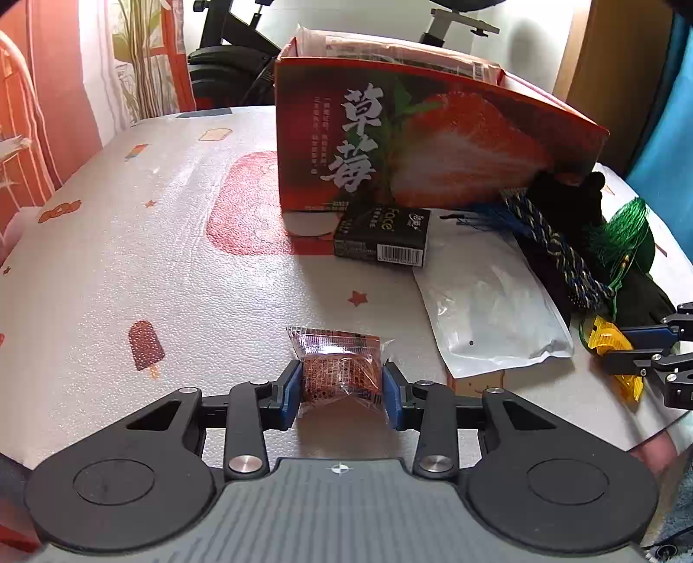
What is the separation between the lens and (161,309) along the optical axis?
0.630 ft

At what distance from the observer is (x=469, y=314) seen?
0.200m

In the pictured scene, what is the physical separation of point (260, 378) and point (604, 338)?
23.9 centimetres

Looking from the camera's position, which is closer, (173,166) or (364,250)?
(364,250)

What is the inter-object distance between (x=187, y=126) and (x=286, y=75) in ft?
1.049

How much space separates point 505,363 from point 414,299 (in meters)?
0.074

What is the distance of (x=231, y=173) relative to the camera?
309 millimetres

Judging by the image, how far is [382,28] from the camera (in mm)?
844

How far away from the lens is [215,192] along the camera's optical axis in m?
0.284

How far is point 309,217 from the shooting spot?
26.4cm

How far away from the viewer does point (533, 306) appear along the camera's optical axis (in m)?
0.202

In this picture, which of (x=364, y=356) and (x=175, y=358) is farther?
(x=175, y=358)

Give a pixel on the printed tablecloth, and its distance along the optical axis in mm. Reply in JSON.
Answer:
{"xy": [130, 260], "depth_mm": 218}

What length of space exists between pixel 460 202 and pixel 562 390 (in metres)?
0.178

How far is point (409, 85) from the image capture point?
0.614 feet

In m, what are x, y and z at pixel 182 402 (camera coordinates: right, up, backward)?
(-0.047, -0.033, -0.083)

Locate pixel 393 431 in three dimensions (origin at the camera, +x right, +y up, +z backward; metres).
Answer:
(0.027, -0.073, -0.155)

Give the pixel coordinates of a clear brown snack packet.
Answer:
(340,368)

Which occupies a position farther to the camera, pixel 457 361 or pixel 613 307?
pixel 613 307

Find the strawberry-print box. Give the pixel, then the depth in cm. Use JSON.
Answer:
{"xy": [433, 143], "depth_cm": 22.2}
